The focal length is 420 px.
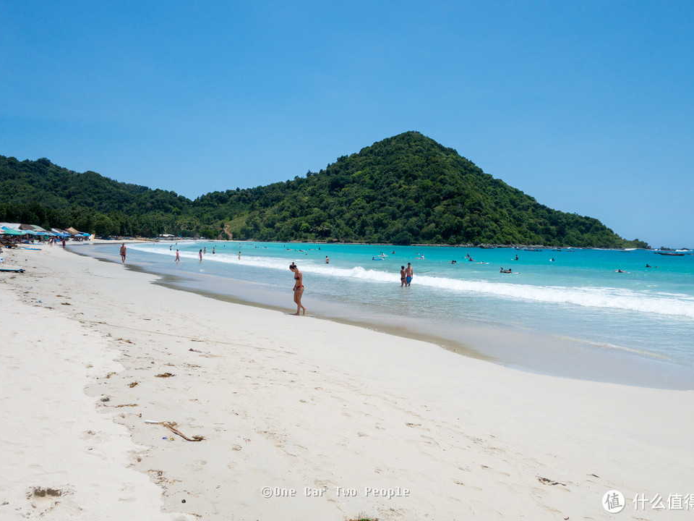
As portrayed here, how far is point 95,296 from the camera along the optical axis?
44.6ft

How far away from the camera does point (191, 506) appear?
281 cm

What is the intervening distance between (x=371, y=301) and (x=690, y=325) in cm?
1103

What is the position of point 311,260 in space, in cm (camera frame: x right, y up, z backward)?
(-483, 3, -5707)

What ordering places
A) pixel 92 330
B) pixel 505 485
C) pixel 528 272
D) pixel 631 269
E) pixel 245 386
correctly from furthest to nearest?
pixel 631 269 → pixel 528 272 → pixel 92 330 → pixel 245 386 → pixel 505 485

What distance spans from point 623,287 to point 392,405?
27.3 metres

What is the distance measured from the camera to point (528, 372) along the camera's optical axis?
798 cm

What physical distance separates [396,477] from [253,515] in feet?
4.23

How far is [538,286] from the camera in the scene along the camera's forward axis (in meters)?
25.7

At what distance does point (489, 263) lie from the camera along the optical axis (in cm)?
5770

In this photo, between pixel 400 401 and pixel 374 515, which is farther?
pixel 400 401

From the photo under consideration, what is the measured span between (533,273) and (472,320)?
2822 cm

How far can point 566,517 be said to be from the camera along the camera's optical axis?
332 cm

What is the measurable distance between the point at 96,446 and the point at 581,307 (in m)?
18.6

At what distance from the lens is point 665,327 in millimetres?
13693

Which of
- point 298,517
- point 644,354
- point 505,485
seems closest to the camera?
point 298,517

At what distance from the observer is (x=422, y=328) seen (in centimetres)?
1227

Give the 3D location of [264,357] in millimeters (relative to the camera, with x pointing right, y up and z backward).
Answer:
(-1476, -1734, -7466)

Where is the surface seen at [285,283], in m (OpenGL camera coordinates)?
(-3.66, -1.37, -24.90)

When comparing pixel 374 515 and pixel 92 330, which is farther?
pixel 92 330

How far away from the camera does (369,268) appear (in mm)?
41583

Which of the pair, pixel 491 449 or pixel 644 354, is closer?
pixel 491 449

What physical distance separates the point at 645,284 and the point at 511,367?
1135 inches
